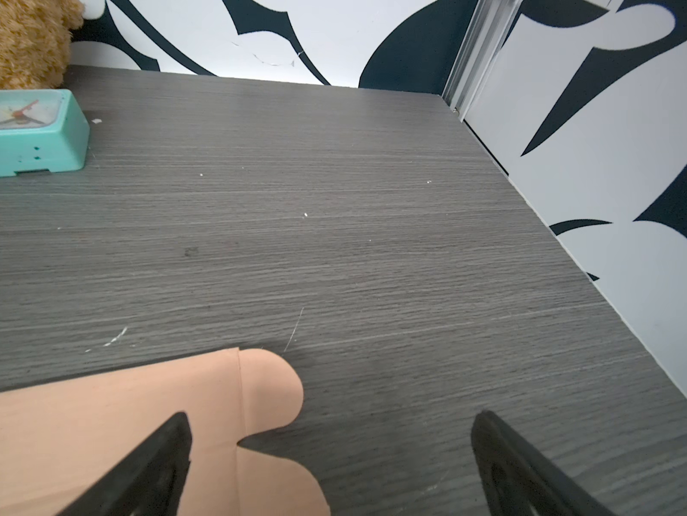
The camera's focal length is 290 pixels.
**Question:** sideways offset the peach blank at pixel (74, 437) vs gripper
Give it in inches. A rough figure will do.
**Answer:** left 4 inches

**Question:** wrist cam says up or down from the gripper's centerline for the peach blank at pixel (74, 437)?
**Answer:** down

